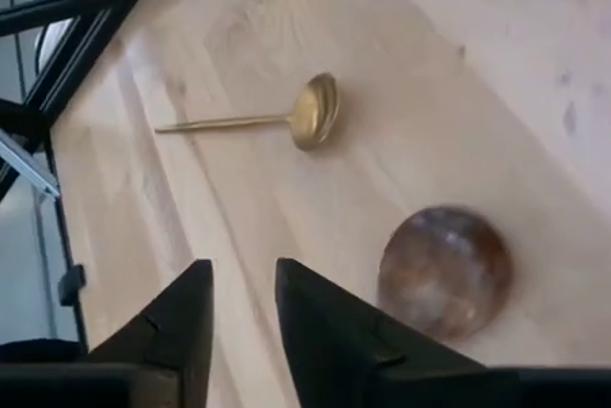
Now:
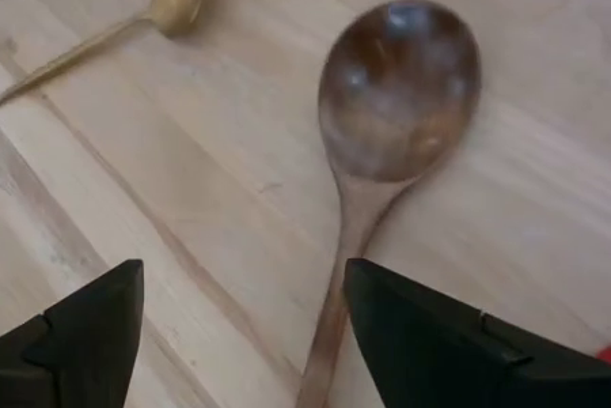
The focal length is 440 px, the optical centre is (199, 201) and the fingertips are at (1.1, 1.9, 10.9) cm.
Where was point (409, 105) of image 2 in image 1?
[446, 295]
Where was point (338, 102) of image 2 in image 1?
[402, 262]
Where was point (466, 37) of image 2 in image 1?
[505, 261]
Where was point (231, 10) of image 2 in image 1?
[348, 147]
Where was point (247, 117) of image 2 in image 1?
[333, 231]
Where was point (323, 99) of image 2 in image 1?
[391, 253]
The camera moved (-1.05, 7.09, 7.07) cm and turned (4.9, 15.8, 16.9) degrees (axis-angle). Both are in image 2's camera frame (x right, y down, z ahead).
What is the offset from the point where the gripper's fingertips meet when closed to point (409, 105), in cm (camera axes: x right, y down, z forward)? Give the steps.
Same point in image 1: (446, 295)
Lens distortion: small
Without the rotation = (446, 295) rotated by (-4.9, -15.8, -16.9) degrees = (328, 270)
Shift in y = 270 - 105 = 165 px
Pixels from centre = 270 - 201 = 69 px
Depth = (focal length · move down - pixels from centre · move ahead) / shift = (440 · 7.09 - 69 · 7.07) / 165 = (3119.6 - 487.83) / 165 = 2631.77 / 165 = 16.0 cm
Right of the camera = (x - centre x) · depth / focal length = (409 - 199) · 16.0 / 440 = 7.6 cm
Down from the camera = (y - centre y) · depth / focal length = (105 - 201) · 16.0 / 440 = -3.5 cm
Offset = (right, down, depth) - fingertips = (7.6, -3.5, 16.0) - (1.1, 1.9, 10.9) = (6.5, -5.4, 5.1) cm
Would closing now pinch that exact spot? no
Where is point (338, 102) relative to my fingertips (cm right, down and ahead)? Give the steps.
Same point in image 1: (402, 262)
Lens distortion: small
Without the rotation = (402, 262) rotated by (-4.9, -15.8, -16.9) degrees = (284, 253)
Shift in y = 253 - 102 = 151 px
Pixels from centre = 253 - 201 = 52 px
Depth = (focal length · move down - pixels from centre · move ahead) / shift = (440 · 7.09 - 52 · 7.07) / 151 = (3119.6 - 367.64) / 151 = 2751.96 / 151 = 18.2 cm
Right of the camera = (x - centre x) · depth / focal length = (338 - 199) · 18.2 / 440 = 5.7 cm
Down from the camera = (y - centre y) · depth / focal length = (102 - 201) · 18.2 / 440 = -4.1 cm
Offset = (right, down, depth) - fingertips = (5.7, -4.1, 18.2) - (1.1, 1.9, 10.9) = (4.6, -6.0, 7.3) cm
Would closing now pinch that exact spot? no
